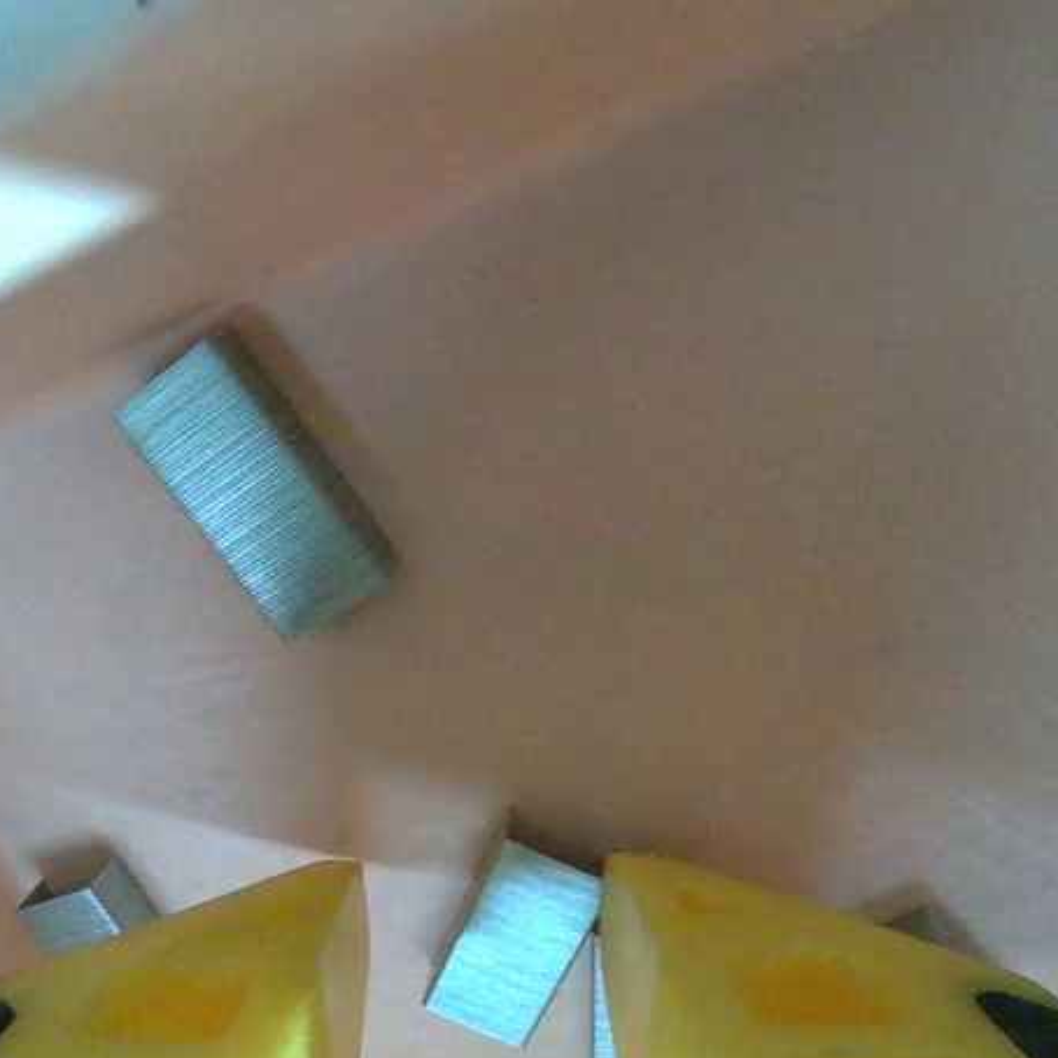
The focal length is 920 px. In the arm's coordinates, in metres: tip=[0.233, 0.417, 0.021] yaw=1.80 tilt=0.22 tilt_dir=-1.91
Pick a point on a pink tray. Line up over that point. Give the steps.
Pink tray: at (837, 464)
Where the gripper would land: (487, 892)
Error right in the picture ≈ 0.029 m
Error up in the picture ≈ 0.046 m
Picture right, in the arm's axes = (cos(yaw), sin(yaw)) = (cos(1.80), sin(1.80)) = (-0.227, 0.974)
Picture up, in the arm's axes = (-sin(yaw), cos(yaw)) = (-0.974, -0.227)
Move = error right * picture right + error up * picture up = 0.029 * (-0.227, 0.974) + 0.046 * (-0.974, -0.227) = (-0.051, 0.018) m
Target = tip + move = (0.233, 0.417) + (-0.051, 0.018) = (0.182, 0.435) m
Length of the move = sqrt((-0.051)^2 + 0.018^2) = 0.054 m
Lined up before moving (within 0.02 m)? 0.054 >= 0.02, so no
